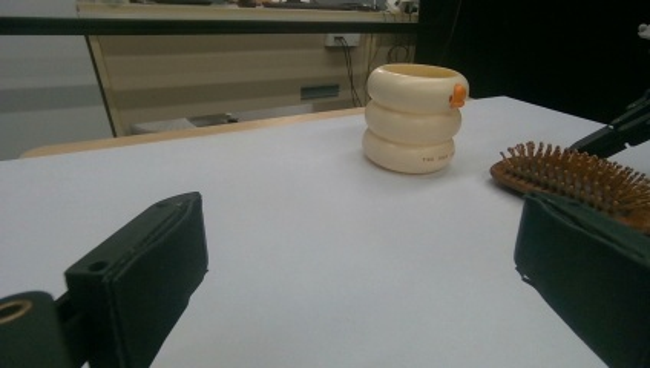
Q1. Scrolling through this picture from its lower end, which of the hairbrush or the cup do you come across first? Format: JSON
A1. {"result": "the hairbrush"}

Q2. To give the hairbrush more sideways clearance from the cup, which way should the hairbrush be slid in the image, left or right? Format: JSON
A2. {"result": "right"}

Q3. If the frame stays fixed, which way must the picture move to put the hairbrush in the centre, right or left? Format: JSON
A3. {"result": "left"}

